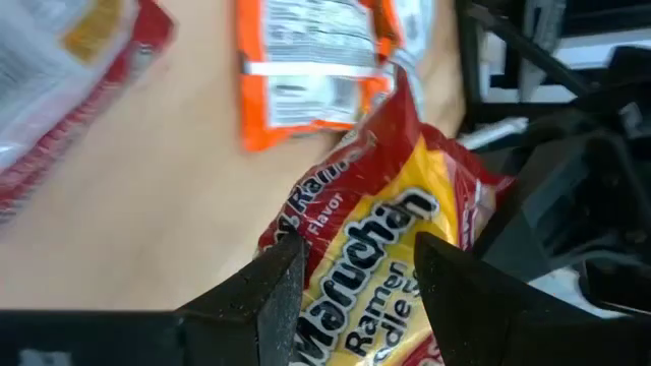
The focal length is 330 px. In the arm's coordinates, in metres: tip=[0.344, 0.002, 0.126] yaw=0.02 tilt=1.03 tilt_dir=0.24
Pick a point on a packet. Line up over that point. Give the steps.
Packet: pixel (399, 184)
Spot straight below the gripper: (358, 243)
Offset right in the image ≈ 0.008 m
Offset up in the image ≈ 0.019 m
Image right, in the arm's axes = (cos(yaw), sin(yaw)) = (cos(0.02), sin(0.02)) = (1.000, 0.020)
Image up, in the arm's axes = (-sin(yaw), cos(yaw)) = (-0.020, 1.000)
Move = offset right × image right + offset up × image up = 0.008 × (1.000, 0.020) + 0.019 × (-0.020, 1.000) = (0.008, 0.019) m
New position = tip + move = (0.344, 0.002) + (0.008, 0.019) = (0.352, 0.021) m
Distance to move = √(0.008² + 0.019²) = 0.021 m
Lined up before moving (within 0.02 m)? 0.021 ≥ 0.02, so no
